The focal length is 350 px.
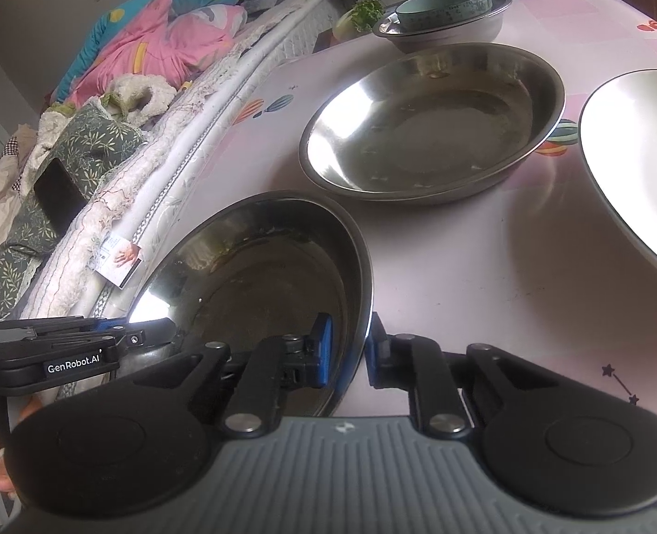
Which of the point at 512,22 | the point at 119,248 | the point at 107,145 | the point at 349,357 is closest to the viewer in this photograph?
the point at 349,357

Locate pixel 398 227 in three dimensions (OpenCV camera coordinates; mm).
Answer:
(43, -24, 211)

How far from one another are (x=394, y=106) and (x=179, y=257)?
0.724 feet

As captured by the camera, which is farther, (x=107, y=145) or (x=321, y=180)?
(x=107, y=145)

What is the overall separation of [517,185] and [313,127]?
6.49 inches

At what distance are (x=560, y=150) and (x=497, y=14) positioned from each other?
18.8 centimetres

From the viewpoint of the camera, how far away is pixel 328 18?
119.6cm

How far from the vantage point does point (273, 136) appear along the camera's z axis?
374 mm

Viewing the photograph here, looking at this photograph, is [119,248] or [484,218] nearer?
[484,218]

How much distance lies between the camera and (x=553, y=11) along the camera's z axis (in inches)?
11.28

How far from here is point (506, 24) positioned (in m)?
0.308

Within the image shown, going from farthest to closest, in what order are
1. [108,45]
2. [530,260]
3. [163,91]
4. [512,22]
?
[108,45]
[163,91]
[512,22]
[530,260]

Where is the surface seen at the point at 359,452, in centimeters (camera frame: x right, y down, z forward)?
(0.5, 3.1, 5.2)

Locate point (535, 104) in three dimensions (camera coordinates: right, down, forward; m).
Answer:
(0.141, -0.109, 0.187)

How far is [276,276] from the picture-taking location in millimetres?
203

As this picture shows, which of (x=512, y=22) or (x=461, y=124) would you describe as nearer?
(x=461, y=124)

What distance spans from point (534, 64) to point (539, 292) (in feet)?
0.562

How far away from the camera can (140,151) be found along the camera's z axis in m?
0.464

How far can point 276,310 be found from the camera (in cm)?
19.2

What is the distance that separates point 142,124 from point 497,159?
0.663 meters

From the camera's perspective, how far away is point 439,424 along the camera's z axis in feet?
0.187

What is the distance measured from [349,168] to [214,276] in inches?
4.96

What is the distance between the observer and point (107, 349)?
175 mm
